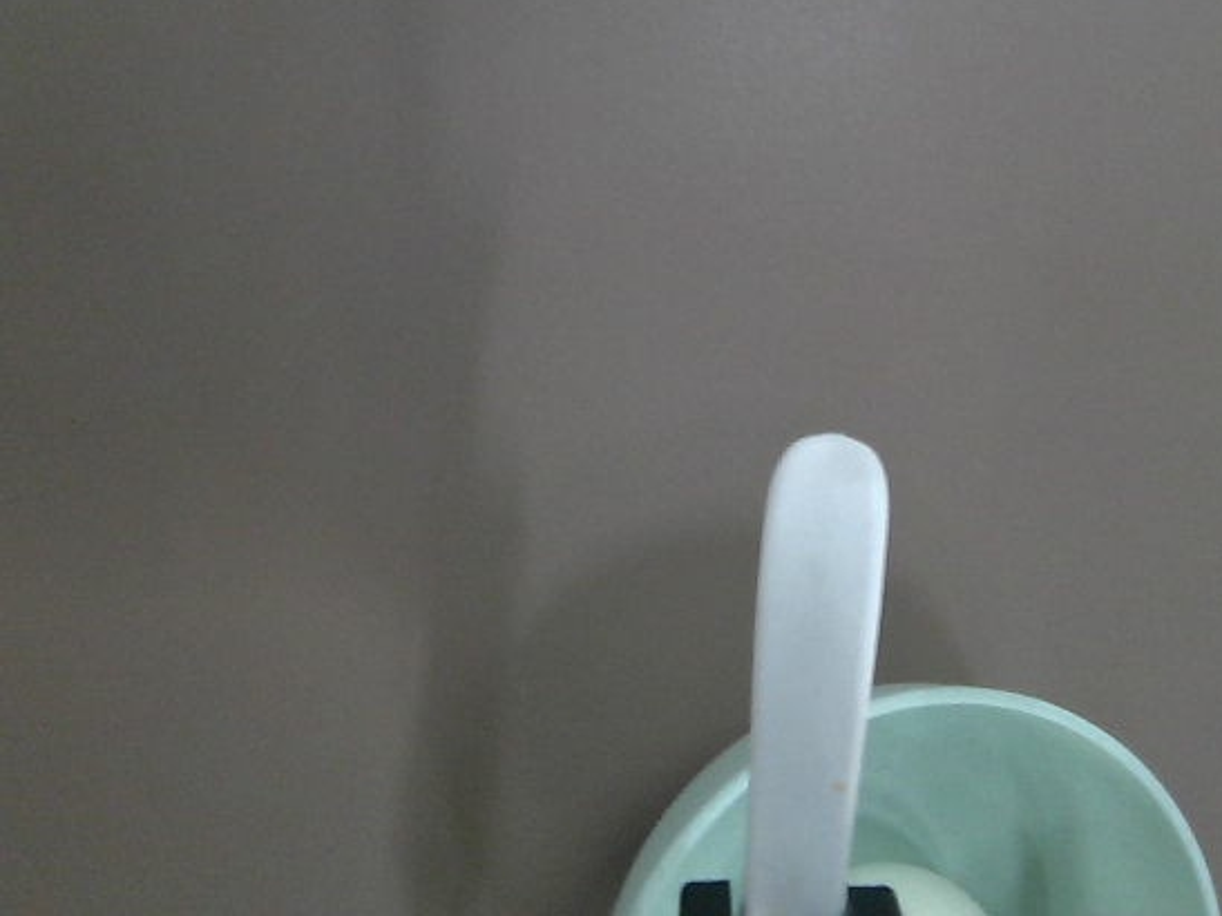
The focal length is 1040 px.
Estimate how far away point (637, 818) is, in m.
0.241
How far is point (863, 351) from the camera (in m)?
0.261
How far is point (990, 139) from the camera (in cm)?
27.3
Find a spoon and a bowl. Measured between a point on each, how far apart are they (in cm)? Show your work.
Spoon: pixel (814, 671), depth ~ 12.0 cm
Bowl: pixel (1039, 807), depth ~ 23.3 cm
Gap in the image plane ~ 8.7 cm
Depth gap = 23.3 - 12.0 = 11.3 cm
Distance = sqrt(gap in the image plane**2 + depth gap**2) = sqrt(8.7**2 + 11.3**2) = 14.3 cm
